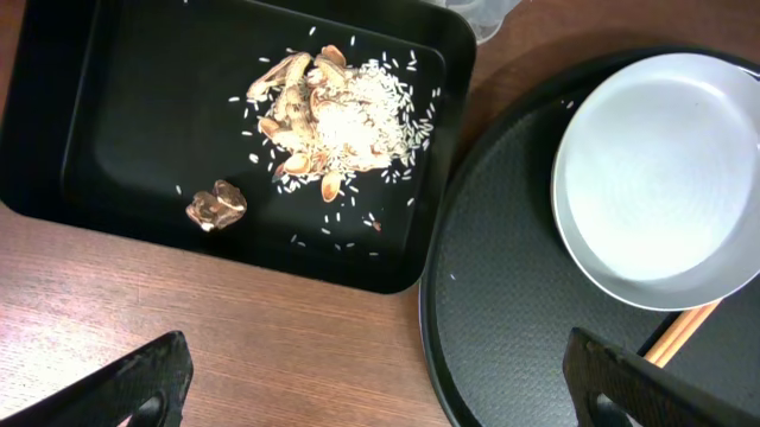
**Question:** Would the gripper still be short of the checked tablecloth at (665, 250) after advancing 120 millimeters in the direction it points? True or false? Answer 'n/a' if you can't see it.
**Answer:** n/a

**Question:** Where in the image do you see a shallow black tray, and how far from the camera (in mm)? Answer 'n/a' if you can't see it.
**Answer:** (71, 118), 263 millimeters

